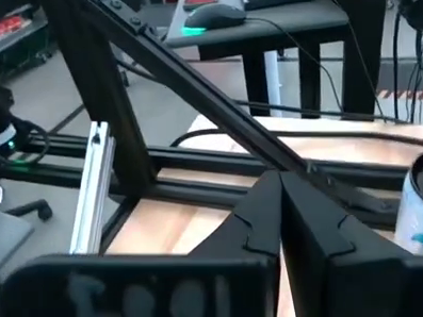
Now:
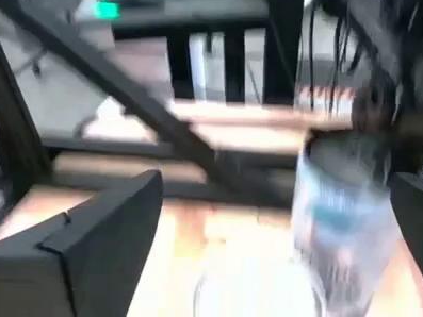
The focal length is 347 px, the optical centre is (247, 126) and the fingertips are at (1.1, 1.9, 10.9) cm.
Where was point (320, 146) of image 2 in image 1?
out of view
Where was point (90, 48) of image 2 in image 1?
[189, 71]
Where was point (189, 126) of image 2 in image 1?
[278, 140]
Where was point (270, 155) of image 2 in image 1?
[358, 168]
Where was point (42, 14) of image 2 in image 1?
[154, 45]
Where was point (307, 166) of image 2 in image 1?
[415, 189]
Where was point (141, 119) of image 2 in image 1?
[233, 134]
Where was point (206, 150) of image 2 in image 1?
[297, 163]
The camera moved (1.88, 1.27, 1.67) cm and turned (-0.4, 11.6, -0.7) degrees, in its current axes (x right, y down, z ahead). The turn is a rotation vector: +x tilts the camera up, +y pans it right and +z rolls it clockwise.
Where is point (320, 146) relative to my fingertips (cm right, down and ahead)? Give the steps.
Match in image 1: out of view, so can't triangulate
Depth ~ 17.1 cm
Right of the camera = (x - centre x) * depth / focal length = (320 - 247) * 17.1 / 347 = 3.6 cm
Down from the camera = (y - centre y) * depth / focal length = (146 - 126) * 17.1 / 347 = 1.0 cm
From the fingertips = (right, down, depth) - fingertips = (3.6, 1.0, 17.1) - (1.1, 1.9, 10.9) = (2.5, -0.9, 6.2) cm
Between the fingers? no
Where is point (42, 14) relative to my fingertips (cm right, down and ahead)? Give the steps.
Match in image 1: (154, 45)
Lens distortion: small, but the parallax is too slight for a reliable depth
Depth ~ 25.4 cm
Right of the camera ~ -15.2 cm
Down from the camera ~ -8.3 cm
From the fingertips = (right, down, depth) - fingertips = (-15.2, -8.3, 25.4) - (1.1, 1.9, 10.9) = (-16.3, -10.2, 14.5) cm
Between the fingers? no
